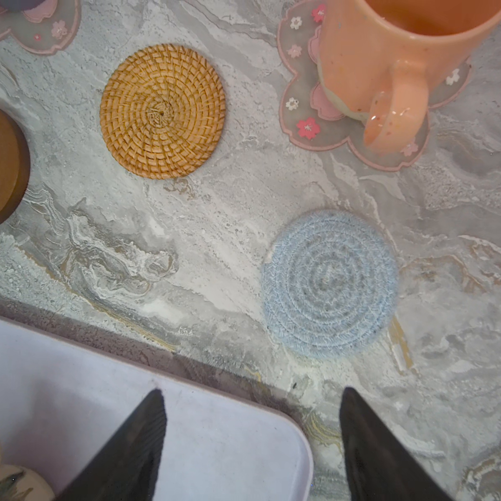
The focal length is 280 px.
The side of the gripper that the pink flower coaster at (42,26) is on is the left.
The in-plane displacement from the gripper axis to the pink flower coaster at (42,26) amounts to 0.187m left and 0.139m up.
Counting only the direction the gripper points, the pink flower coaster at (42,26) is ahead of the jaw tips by 0.242m.
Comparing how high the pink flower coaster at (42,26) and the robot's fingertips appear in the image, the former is higher.
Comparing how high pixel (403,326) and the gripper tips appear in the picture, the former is higher.
